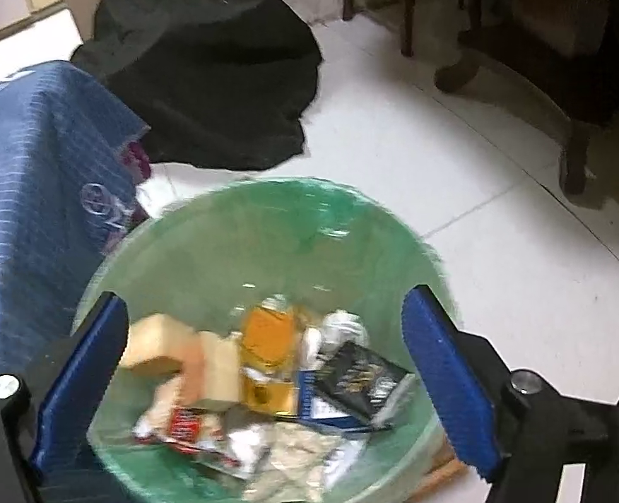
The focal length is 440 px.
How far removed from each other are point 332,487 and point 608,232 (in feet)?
2.927

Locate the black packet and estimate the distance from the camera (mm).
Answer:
(357, 374), 302 mm

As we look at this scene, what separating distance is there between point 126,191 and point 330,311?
1.084ft

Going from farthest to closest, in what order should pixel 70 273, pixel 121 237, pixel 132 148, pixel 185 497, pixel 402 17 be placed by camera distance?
pixel 402 17 → pixel 132 148 → pixel 121 237 → pixel 70 273 → pixel 185 497

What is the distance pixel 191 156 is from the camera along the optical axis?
43.63 inches

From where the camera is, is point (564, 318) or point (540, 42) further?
point (540, 42)

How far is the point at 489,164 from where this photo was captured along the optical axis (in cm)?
100.4

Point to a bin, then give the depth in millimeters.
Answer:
(262, 217), 346 millimeters

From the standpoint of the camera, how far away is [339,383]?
0.302 meters

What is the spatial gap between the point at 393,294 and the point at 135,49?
1045 mm

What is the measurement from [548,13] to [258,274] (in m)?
1.009

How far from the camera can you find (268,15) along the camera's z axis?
1154 millimetres

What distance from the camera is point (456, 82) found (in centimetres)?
117.0

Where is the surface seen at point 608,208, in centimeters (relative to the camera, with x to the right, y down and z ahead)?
(72.8, -7.5, 86.9)

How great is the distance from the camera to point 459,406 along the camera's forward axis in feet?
0.298

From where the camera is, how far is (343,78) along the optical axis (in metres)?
1.318

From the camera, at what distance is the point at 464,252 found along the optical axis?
85.9 cm

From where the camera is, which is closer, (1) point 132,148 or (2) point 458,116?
(1) point 132,148

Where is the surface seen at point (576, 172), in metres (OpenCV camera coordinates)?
(0.637, -0.160, 0.876)
